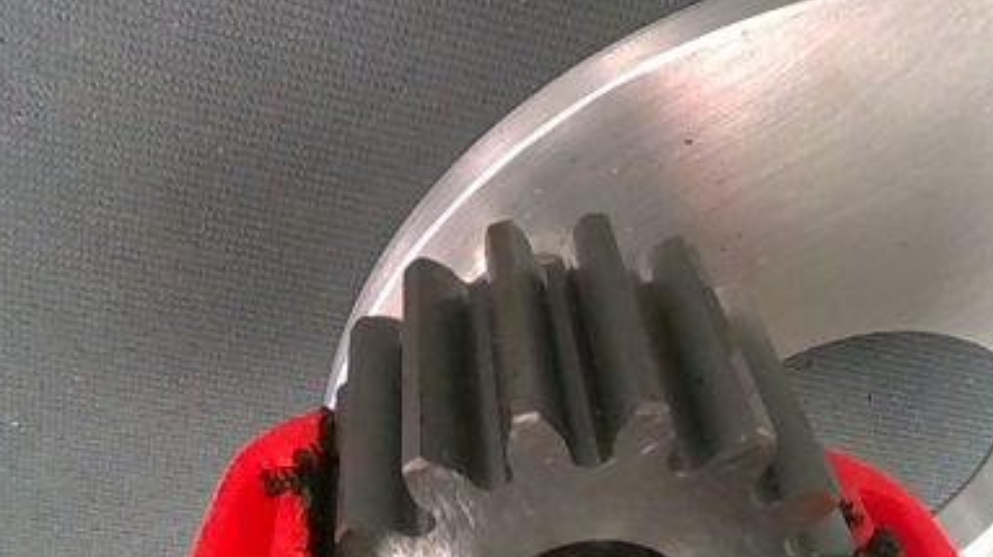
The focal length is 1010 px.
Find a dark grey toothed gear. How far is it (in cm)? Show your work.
Pixel: (587, 516)
Edges: (340, 506), (823, 459)
Size in the image = √((823 − 340)² + (506 − 459)²) = 485 px
True size ≈ 3.6 cm
Distance from the camera = focal length × true size ÷ size in the image = 1010 × 3.6 ÷ 485 = 7.5 cm
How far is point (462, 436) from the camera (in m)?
0.073
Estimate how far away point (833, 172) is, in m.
0.107
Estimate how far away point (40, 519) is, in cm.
13.0
